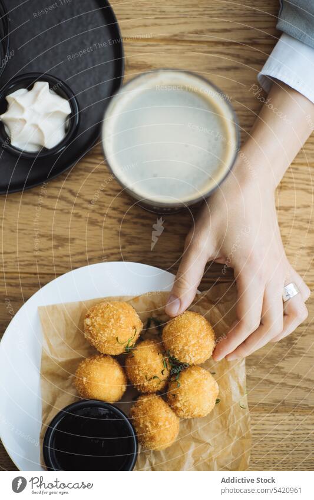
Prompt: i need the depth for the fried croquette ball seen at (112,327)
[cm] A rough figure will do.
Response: 52

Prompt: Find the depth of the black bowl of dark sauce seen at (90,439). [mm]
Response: 507

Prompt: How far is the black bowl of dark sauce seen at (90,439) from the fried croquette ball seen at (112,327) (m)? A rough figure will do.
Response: 0.09

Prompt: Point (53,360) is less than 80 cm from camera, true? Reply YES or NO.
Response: YES.

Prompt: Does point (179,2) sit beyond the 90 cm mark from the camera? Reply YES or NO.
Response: NO.

